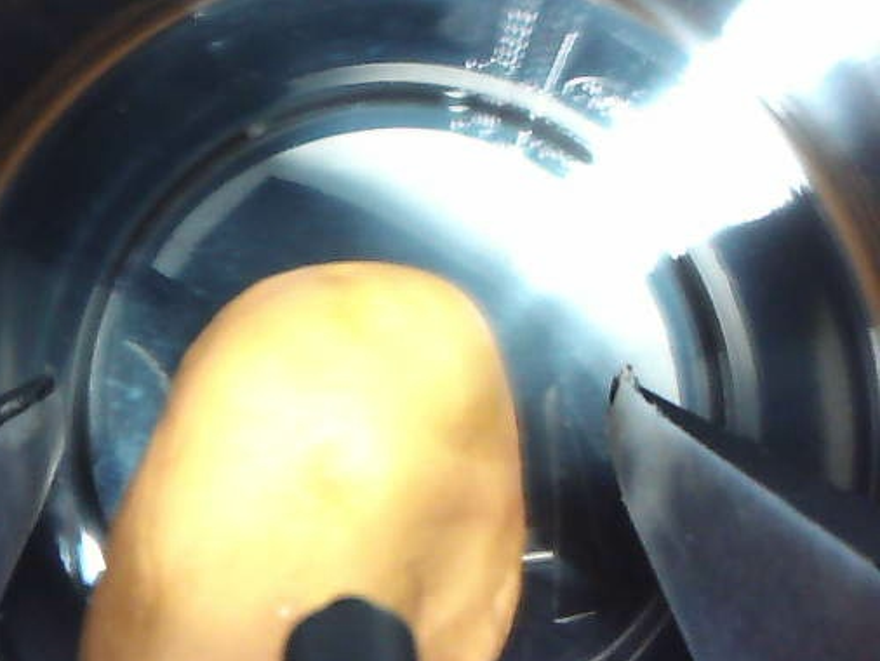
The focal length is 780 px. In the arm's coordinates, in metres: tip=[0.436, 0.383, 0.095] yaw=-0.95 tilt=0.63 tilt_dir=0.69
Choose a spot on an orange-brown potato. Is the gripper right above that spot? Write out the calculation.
Orange-brown potato: at (324, 475)
Going straight down, the gripper lands at: (336, 397)
Error right in the image ~ 0.000 m
Error up in the image ~ -0.011 m
Image right, in the arm's axes = (cos(yaw), sin(yaw)) = (cos(-0.95), sin(-0.95)) = (0.582, -0.813)
Image up, in the arm's axes = (-sin(yaw), cos(yaw)) = (0.813, 0.582)
Move = error right * image right + error up * image up = 0.000 * (0.582, -0.813) + (-0.011) * (0.813, 0.582) = (-0.009, -0.006) m
Goal = tip + move = (0.436, 0.383) + (-0.009, -0.006) = (0.427, 0.377) m
Distance to move = sqrt((-0.009)**2 + (-0.006)**2) = 0.011 m
Lined up (within 0.02 m)? 0.011 < 0.02, so yes
